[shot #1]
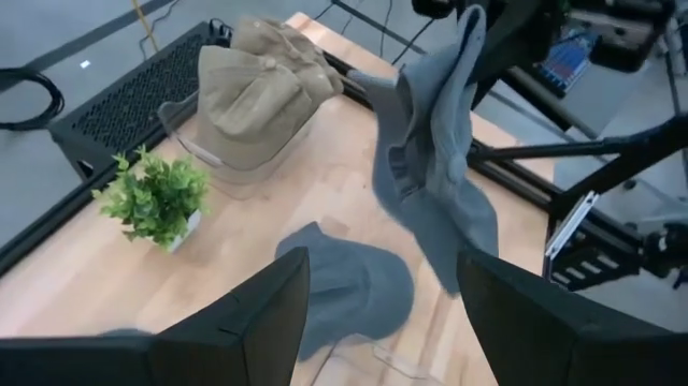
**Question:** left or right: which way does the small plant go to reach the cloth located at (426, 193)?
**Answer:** right

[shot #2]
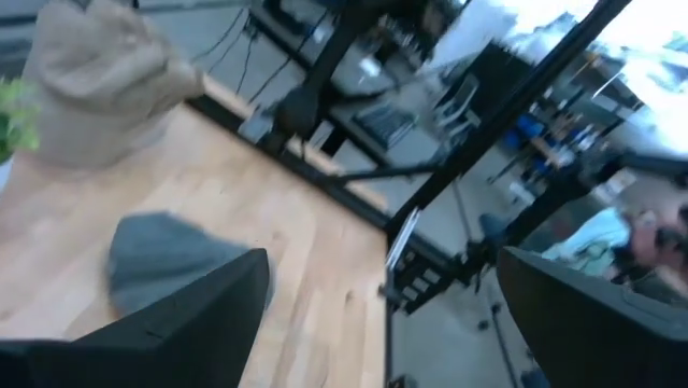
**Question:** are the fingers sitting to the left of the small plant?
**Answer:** nope

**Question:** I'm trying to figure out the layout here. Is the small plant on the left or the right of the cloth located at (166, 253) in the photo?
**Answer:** left

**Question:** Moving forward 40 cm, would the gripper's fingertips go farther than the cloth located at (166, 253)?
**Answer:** yep

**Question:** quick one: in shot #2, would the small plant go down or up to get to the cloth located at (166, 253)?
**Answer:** down

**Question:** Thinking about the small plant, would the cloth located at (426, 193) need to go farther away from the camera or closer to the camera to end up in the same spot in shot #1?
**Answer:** farther

